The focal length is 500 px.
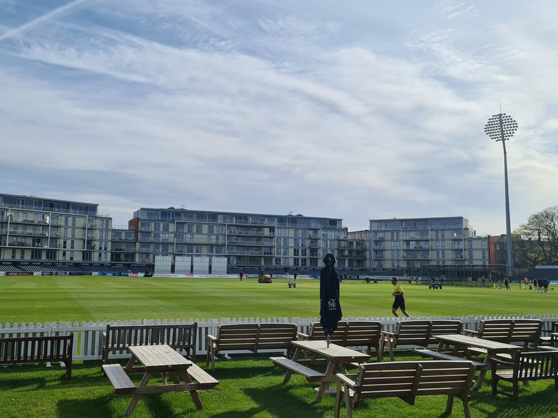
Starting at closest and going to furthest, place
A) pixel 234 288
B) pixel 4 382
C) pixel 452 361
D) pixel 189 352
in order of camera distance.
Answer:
pixel 452 361
pixel 4 382
pixel 189 352
pixel 234 288

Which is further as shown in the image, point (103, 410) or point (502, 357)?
point (502, 357)

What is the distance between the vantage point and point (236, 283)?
59.7m

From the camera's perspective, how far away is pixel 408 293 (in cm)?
4335

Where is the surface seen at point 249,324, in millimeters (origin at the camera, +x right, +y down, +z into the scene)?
(-674, 2607, 11101)

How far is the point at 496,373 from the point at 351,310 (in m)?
15.9

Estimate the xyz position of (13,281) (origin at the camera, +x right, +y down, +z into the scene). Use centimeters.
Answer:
(-2756, 754, 4956)

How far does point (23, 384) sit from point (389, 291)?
3964 centimetres

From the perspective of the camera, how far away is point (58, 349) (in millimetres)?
9813

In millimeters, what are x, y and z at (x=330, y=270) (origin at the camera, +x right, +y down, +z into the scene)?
(1005, 1231, 10017)

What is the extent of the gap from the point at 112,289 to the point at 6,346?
100ft

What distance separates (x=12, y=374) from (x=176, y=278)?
2639 inches

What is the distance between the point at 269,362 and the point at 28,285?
3668 centimetres

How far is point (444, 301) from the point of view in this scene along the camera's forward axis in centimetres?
3388

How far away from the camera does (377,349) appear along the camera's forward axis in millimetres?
12317

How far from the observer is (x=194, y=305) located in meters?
26.0

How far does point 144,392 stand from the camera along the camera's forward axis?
7186 millimetres

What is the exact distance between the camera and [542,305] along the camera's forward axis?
30903 millimetres

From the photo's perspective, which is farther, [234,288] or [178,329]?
[234,288]

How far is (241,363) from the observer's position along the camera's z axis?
11.6 meters

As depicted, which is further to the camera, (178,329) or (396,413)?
(178,329)

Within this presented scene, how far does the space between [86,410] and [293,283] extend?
46477mm

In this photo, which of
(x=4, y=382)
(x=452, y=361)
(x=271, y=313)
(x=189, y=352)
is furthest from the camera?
(x=271, y=313)
